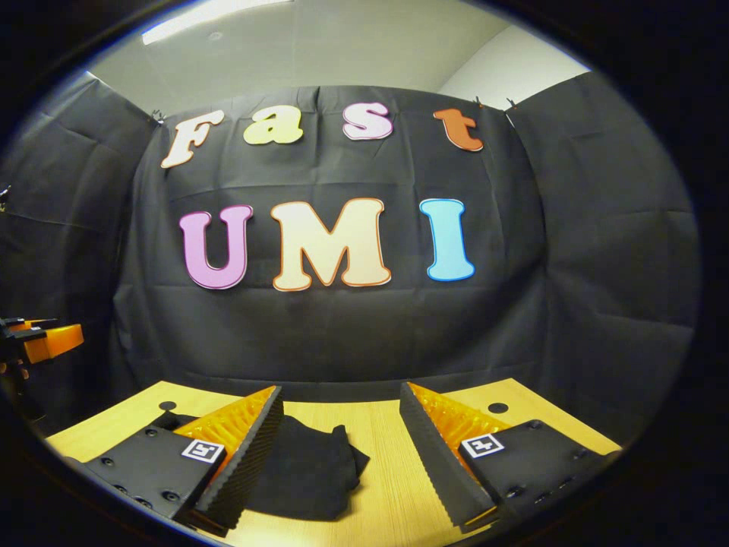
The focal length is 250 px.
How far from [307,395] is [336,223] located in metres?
0.624

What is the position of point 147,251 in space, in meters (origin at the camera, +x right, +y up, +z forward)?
(-0.793, 0.124, 0.669)

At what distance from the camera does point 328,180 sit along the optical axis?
755 millimetres

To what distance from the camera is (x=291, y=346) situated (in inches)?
27.92

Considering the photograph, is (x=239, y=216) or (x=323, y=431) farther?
(x=239, y=216)

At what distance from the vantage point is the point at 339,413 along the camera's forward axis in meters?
0.508

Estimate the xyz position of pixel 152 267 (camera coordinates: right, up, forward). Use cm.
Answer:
(-76.0, 4.9, 66.7)

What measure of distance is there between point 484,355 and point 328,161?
915 millimetres

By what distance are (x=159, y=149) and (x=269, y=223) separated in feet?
2.338

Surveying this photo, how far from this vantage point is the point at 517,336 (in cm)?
77.0

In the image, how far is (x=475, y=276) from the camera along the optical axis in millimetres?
760

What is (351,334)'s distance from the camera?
726 millimetres

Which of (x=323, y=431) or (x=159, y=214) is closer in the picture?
(x=323, y=431)

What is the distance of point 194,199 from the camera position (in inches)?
27.76

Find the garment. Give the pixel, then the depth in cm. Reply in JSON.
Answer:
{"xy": [309, 470], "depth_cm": 27.7}

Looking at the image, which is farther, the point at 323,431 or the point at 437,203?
the point at 437,203

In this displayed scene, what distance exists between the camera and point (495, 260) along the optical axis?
772 millimetres

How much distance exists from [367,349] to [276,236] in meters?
0.479
